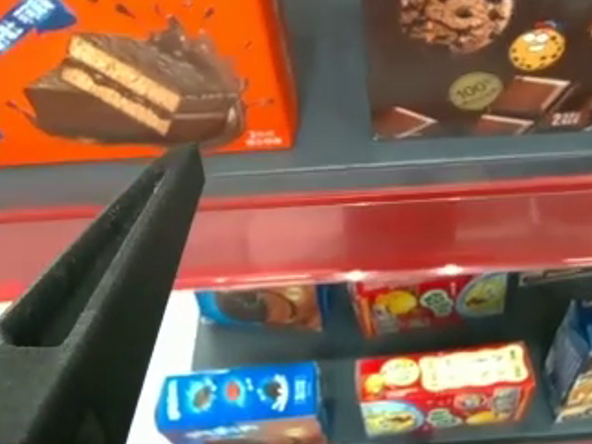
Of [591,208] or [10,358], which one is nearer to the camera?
[10,358]

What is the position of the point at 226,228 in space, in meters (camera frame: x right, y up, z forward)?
(-0.026, -0.002, 0.244)

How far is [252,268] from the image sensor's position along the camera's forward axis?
0.250m

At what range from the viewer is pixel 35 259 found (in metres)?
0.259

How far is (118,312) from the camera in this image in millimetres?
94

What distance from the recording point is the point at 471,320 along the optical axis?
590 millimetres

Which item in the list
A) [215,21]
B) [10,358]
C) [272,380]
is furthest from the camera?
[272,380]

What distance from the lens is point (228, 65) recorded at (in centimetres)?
21.3

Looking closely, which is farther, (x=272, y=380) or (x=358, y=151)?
(x=272, y=380)

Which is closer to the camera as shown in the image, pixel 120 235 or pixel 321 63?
pixel 120 235

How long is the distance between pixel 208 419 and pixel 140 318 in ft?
1.437

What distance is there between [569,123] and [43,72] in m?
0.195

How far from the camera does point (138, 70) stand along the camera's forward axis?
21.8cm

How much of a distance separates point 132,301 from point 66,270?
0.011 metres

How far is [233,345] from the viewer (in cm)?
62.3

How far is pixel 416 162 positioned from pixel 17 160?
0.161 m

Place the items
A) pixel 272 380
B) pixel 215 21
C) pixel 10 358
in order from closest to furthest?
pixel 10 358
pixel 215 21
pixel 272 380

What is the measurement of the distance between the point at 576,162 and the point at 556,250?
3.7cm

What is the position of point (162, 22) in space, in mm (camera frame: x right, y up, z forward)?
(-43, 65, 202)

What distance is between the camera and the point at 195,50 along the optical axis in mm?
210

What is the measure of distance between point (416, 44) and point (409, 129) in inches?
1.61

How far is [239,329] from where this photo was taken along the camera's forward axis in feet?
2.069

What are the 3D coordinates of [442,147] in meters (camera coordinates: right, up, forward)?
(0.058, 0.029, 0.231)
